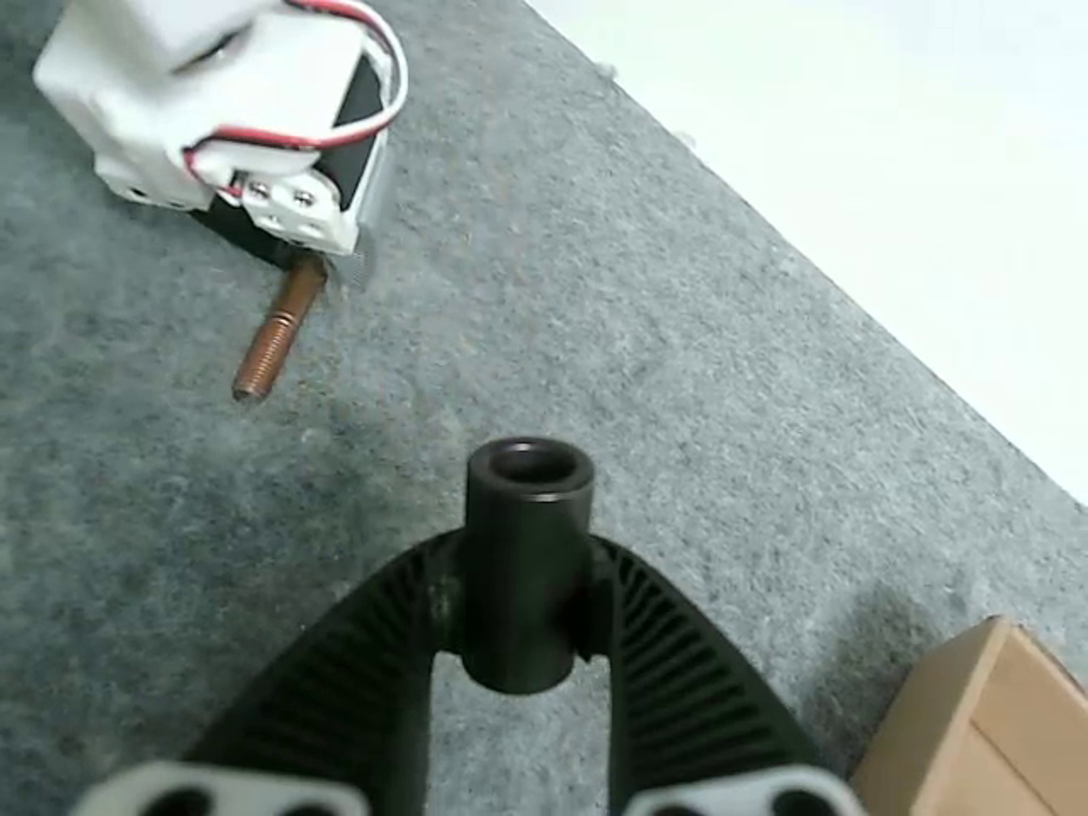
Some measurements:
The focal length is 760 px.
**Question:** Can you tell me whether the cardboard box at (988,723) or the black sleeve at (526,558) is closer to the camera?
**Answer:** black sleeve

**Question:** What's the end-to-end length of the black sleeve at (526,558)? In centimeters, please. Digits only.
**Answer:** 4.1

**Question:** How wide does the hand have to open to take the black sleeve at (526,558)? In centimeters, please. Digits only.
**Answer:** 2.1

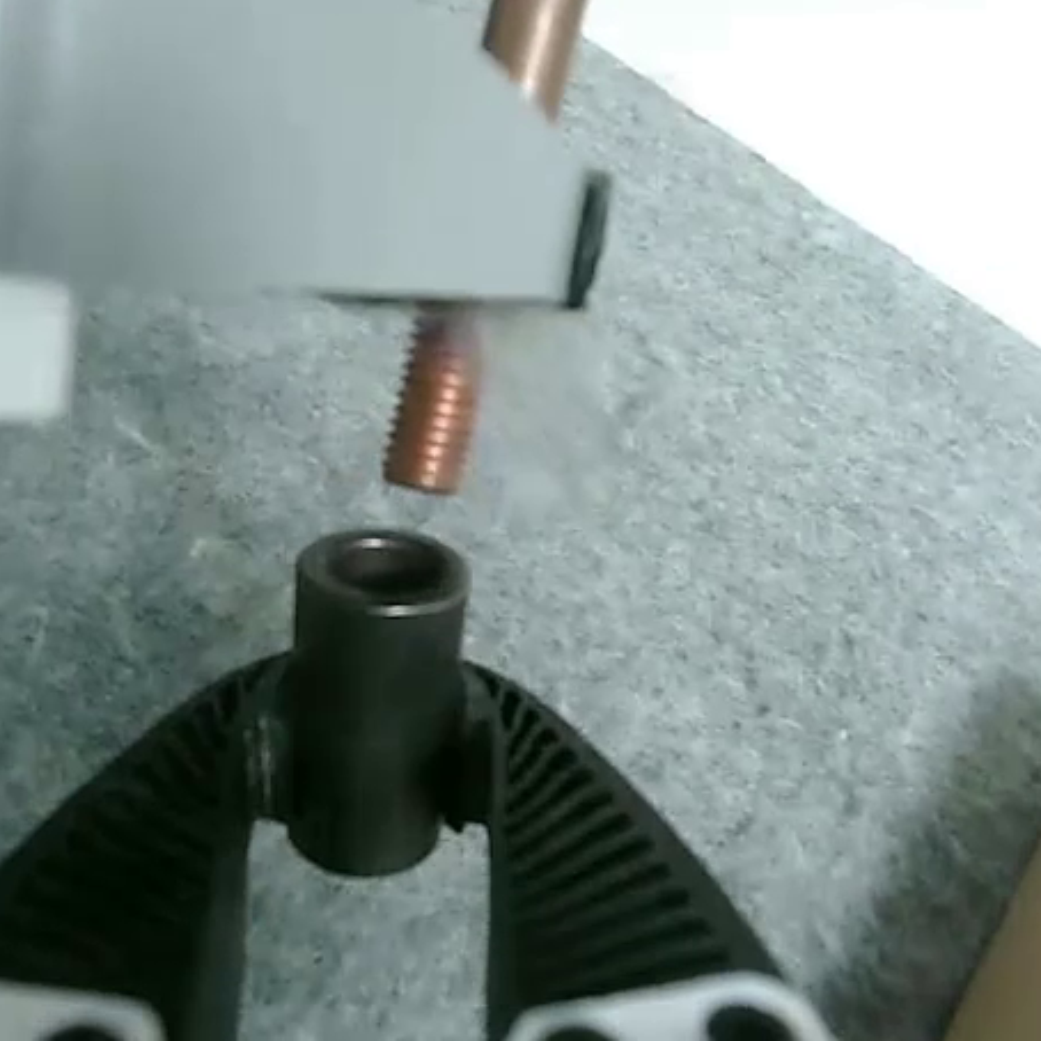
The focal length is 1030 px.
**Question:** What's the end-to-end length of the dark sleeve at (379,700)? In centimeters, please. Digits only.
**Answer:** 3.8

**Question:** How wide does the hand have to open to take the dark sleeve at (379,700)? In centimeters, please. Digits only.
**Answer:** 2.1

